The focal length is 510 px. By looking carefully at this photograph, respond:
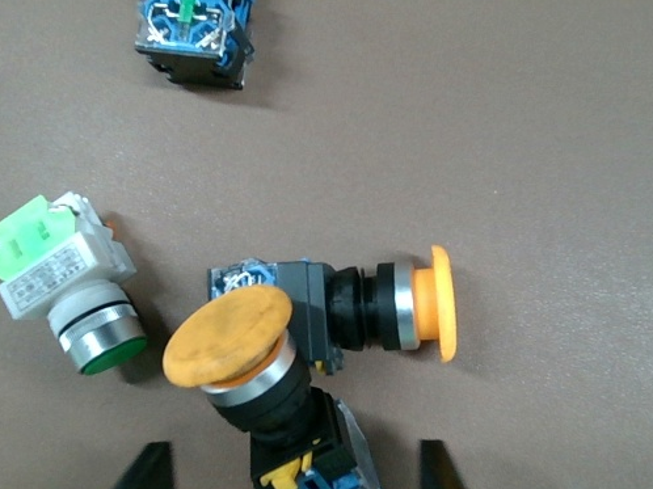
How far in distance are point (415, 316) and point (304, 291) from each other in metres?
0.036

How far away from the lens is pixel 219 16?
0.183m

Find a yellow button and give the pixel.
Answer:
(281,416)

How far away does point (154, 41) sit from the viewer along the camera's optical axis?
0.185 metres

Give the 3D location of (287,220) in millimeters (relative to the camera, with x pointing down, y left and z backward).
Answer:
(-9, 15, -198)

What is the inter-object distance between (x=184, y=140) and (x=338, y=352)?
0.106 metres

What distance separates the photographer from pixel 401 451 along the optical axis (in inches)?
7.07

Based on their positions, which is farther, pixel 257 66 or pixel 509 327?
pixel 257 66

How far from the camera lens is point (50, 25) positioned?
223 mm

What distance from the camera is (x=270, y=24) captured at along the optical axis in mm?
211

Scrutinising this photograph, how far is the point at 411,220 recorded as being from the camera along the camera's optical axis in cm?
19.2

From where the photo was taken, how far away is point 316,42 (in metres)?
0.208

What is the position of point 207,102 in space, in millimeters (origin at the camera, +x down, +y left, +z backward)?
(-57, 48, -209)

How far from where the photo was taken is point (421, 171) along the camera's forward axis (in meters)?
0.194

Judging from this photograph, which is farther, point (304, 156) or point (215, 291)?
point (304, 156)

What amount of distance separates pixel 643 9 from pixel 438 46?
0.251 ft

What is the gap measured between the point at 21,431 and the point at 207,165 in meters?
0.130
